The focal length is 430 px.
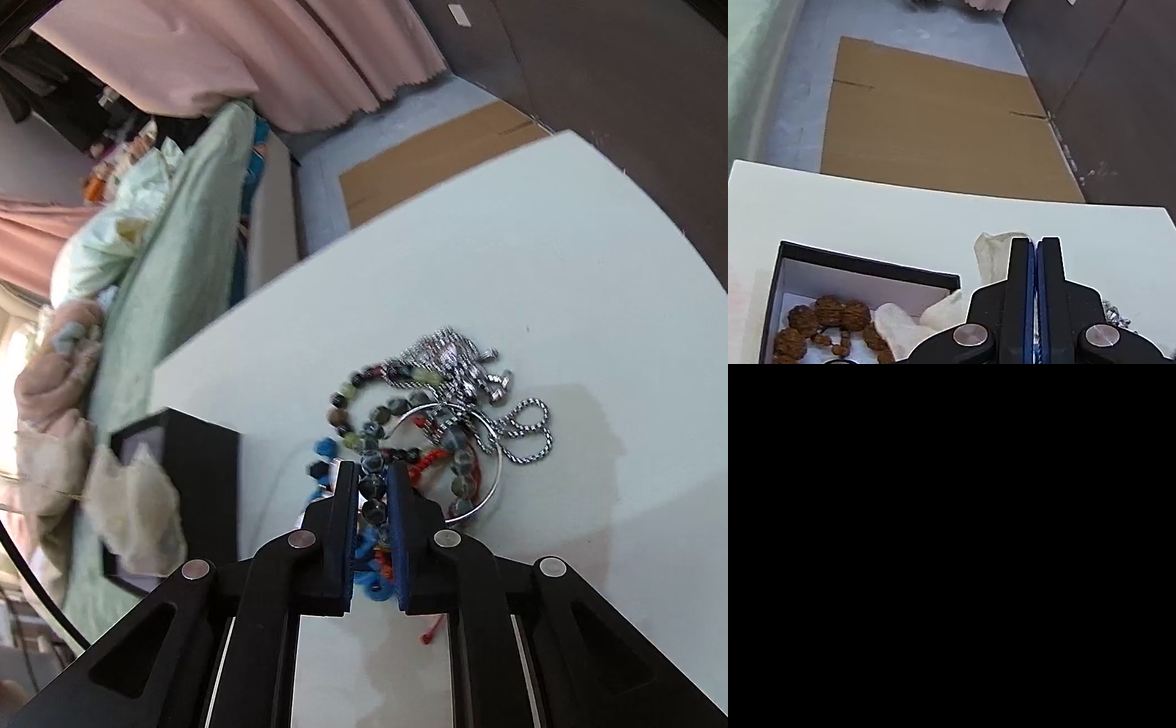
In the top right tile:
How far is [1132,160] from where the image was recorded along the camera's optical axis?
0.970 meters

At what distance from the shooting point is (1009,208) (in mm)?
381

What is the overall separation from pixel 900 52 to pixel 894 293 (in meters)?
1.204

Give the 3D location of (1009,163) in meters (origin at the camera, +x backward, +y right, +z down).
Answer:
(-1.141, 0.156, -0.050)

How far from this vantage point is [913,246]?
322mm

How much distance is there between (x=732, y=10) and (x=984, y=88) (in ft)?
3.267

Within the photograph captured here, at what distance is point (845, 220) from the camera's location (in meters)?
0.316

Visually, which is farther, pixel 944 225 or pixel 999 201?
pixel 999 201

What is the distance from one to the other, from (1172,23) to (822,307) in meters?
0.969

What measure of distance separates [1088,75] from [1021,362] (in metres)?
1.205

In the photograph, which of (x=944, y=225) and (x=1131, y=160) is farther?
(x=1131, y=160)

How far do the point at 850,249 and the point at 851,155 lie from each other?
2.343 feet

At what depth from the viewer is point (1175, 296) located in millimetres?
361

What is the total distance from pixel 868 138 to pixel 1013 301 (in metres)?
0.979

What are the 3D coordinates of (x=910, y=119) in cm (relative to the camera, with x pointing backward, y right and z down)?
(-113.9, -11.3, -16.7)

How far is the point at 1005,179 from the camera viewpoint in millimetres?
1099

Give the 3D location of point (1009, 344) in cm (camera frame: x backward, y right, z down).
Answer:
(-8.2, 1.1, 3.3)

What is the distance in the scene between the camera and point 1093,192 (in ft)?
3.617

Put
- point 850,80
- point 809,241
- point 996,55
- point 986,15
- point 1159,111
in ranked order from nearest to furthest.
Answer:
1. point 809,241
2. point 1159,111
3. point 850,80
4. point 996,55
5. point 986,15

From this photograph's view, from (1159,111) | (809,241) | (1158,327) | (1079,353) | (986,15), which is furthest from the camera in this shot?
(986,15)

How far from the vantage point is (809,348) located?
0.234 m

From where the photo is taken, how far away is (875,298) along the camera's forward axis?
0.842ft
